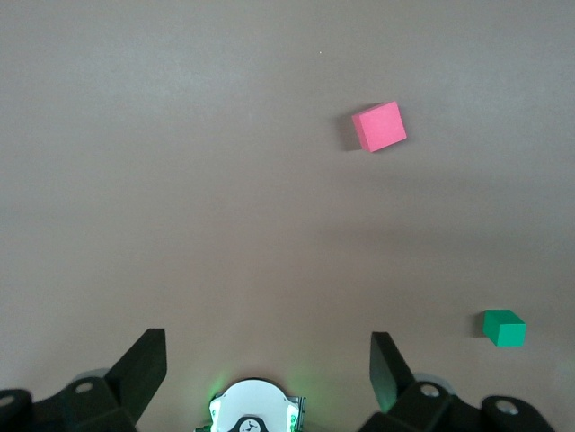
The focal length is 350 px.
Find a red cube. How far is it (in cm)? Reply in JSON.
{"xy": [377, 126], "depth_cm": 52.8}
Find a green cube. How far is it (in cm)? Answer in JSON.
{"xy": [503, 328], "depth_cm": 64.0}
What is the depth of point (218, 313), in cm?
68.1
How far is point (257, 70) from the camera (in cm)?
55.9
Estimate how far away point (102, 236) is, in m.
0.635
